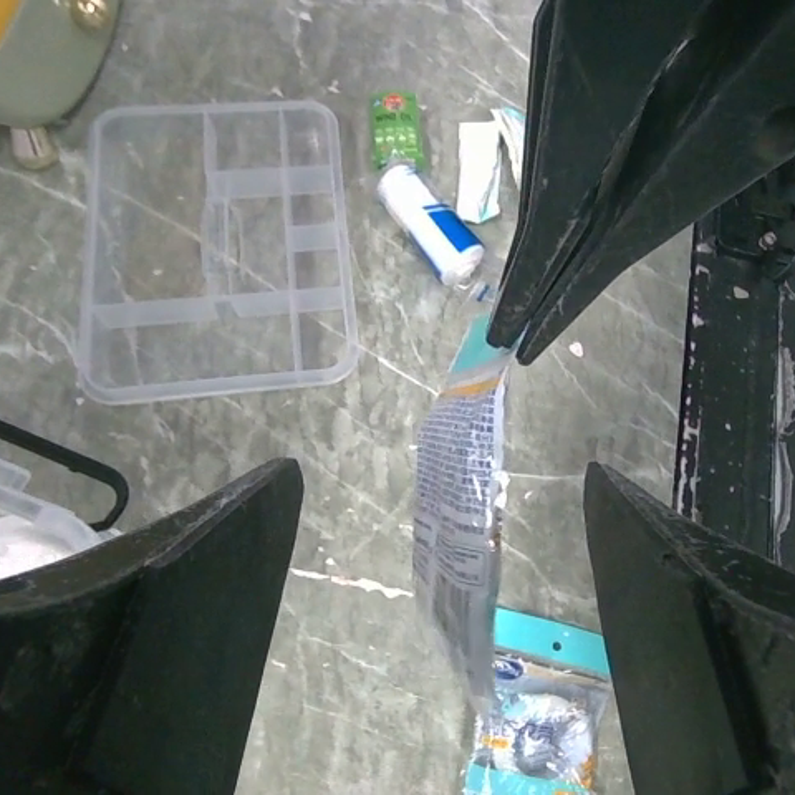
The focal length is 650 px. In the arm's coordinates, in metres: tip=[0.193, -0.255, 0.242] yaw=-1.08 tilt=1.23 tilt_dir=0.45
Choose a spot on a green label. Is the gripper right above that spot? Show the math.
Green label: pixel (396, 115)
Where the gripper would land: (472, 483)
Offset right in the image ~ -0.032 m
Offset up in the image ~ 0.306 m
Image right, in the arm's axes = (cos(yaw), sin(yaw)) = (cos(-1.08), sin(-1.08)) = (0.471, -0.882)
Image up, in the arm's axes = (-sin(yaw), cos(yaw)) = (0.882, 0.471)
Move = offset right * image right + offset up * image up = -0.032 * (0.471, -0.882) + 0.306 * (0.882, 0.471) = (0.255, 0.172) m
Goal = tip + move = (0.193, -0.255) + (0.255, 0.172) = (0.448, -0.083) m
Distance to move = sqrt(0.255**2 + 0.172**2) = 0.308 m
Lined up (within 0.02 m)? 0.308 >= 0.02, so no
